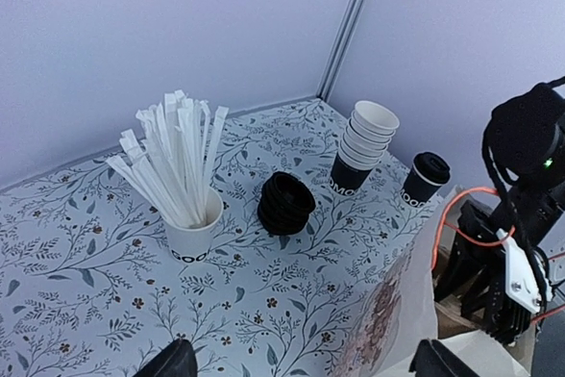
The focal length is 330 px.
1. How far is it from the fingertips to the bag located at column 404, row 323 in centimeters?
Estimated at 18.9 centimetres.
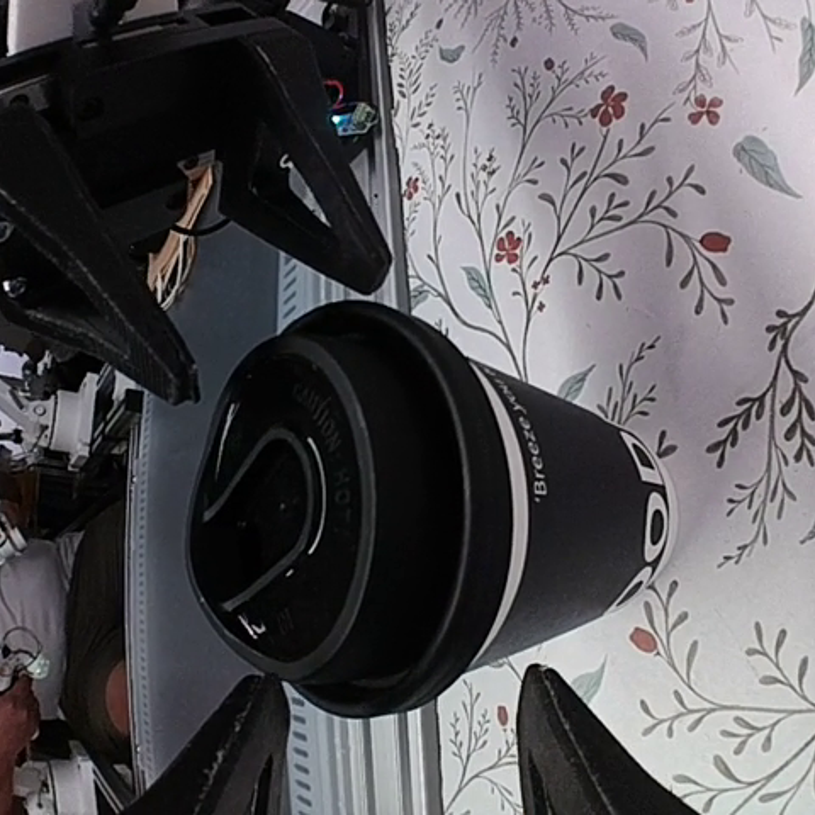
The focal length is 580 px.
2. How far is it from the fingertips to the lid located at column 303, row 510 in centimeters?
Estimated at 3.9 centimetres.
